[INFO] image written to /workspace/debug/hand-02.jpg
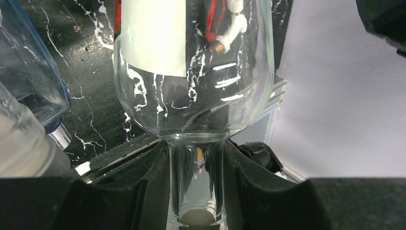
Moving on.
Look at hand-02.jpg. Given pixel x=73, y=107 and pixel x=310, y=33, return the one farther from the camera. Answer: pixel x=310, y=33
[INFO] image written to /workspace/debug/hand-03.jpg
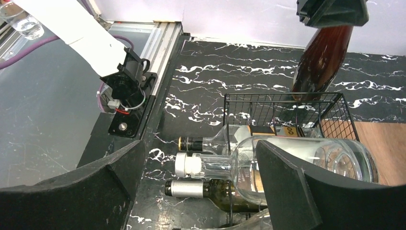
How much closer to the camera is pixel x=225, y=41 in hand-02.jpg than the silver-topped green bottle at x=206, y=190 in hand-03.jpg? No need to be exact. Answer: 26 cm
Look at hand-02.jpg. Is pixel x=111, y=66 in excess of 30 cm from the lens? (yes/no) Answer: no
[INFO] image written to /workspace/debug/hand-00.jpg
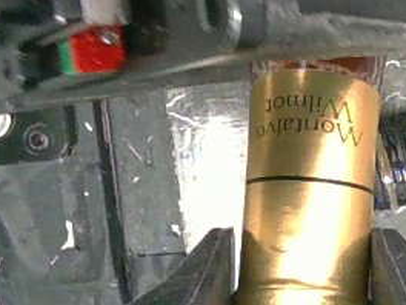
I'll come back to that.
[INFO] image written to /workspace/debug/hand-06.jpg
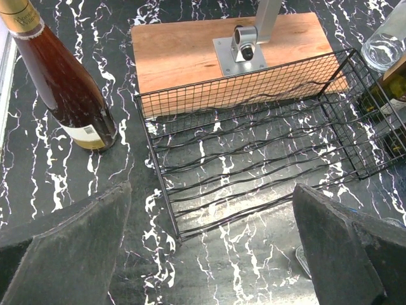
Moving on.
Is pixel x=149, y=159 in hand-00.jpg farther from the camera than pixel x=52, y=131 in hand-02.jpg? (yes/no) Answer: yes
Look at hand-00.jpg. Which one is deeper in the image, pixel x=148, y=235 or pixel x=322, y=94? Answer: pixel x=148, y=235
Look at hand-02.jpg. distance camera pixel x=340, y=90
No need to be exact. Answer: 46 cm
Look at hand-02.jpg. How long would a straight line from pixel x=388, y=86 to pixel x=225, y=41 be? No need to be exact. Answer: 46 cm
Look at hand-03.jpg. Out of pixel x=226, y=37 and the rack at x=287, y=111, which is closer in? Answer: the rack at x=287, y=111
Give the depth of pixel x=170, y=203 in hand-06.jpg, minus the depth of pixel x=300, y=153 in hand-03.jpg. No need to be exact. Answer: 22 cm
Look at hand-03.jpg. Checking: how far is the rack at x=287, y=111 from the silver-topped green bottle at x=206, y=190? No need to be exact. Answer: 28 cm
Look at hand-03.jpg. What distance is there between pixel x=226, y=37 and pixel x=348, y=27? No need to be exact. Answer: 36 cm
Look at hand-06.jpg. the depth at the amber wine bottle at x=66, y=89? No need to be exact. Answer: 34 cm
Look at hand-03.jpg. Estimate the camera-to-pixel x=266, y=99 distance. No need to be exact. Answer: 52 cm
